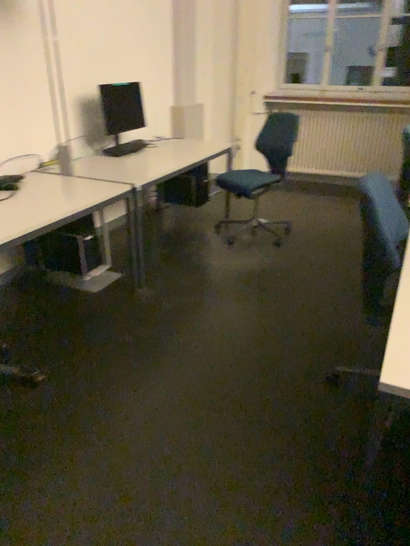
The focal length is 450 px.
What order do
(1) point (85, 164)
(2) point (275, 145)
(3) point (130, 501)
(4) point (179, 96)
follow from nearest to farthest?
1. (3) point (130, 501)
2. (1) point (85, 164)
3. (2) point (275, 145)
4. (4) point (179, 96)

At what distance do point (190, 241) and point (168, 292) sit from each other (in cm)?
94

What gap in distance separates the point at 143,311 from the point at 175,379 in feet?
2.27

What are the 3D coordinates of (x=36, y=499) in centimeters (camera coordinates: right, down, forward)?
(-60, 82, 161)

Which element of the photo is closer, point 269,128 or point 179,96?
point 269,128

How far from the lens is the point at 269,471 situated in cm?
172

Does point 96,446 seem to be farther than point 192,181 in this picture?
No

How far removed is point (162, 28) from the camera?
4.45 meters

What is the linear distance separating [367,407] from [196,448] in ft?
2.54

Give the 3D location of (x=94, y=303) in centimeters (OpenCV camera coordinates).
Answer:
(-70, 23, 289)

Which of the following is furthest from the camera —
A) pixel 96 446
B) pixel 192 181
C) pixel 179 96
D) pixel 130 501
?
pixel 179 96

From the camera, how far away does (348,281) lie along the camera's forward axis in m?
3.18

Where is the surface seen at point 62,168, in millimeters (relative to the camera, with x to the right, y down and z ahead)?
(-900, -624, 2875)

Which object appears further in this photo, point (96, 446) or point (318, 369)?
point (318, 369)

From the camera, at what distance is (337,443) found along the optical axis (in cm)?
184

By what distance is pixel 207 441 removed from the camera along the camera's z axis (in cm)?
186

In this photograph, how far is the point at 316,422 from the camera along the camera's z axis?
1.95 meters

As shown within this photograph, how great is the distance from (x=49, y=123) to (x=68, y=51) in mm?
592

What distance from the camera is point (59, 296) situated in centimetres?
298

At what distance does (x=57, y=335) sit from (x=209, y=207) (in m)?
2.60

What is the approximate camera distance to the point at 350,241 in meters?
3.87

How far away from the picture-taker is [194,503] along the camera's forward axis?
1.59 meters

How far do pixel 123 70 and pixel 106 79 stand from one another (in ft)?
0.86
